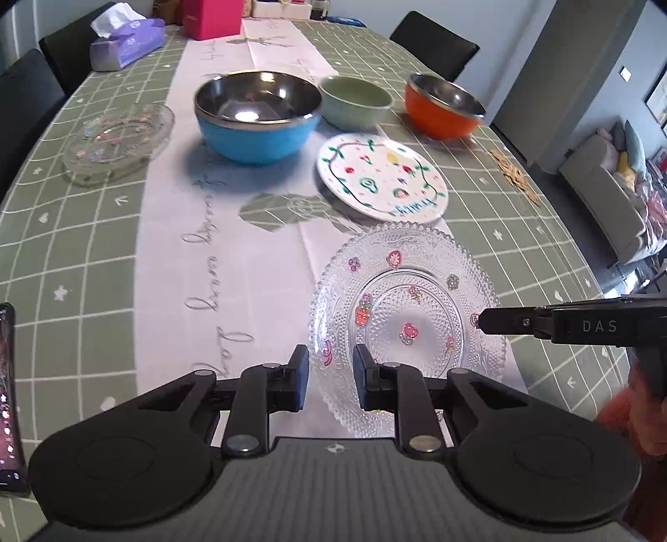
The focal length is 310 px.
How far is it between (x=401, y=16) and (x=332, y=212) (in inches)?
44.81

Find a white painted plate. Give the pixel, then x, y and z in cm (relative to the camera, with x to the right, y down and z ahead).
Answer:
(382, 177), at (5.1, -10.8, 31.9)

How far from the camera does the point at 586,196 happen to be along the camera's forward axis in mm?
1829

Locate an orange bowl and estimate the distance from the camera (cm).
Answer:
[444,106], 34.7 cm

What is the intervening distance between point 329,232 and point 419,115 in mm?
255

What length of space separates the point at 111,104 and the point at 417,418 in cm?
52.9

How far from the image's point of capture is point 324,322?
160 millimetres

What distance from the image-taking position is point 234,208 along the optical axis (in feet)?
0.854

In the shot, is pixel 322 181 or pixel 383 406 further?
pixel 322 181

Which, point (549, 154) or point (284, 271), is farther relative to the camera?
point (549, 154)

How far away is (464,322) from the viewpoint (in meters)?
0.183

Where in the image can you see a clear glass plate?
(406, 321)

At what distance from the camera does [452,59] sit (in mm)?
595

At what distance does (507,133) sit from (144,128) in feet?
9.618

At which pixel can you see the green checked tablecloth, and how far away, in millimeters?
(84, 233), 211 millimeters

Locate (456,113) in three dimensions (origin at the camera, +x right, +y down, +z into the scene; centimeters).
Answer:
(16.2, -22.0, 35.0)

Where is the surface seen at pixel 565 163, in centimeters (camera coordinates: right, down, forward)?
(195.8, -97.5, 195.7)

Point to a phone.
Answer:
[6,387]

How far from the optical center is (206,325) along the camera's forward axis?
201 mm

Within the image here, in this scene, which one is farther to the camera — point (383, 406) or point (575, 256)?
point (575, 256)

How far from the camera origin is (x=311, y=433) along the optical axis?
17.9 cm

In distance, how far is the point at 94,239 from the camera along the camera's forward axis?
0.692 ft

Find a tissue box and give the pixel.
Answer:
(124, 42)
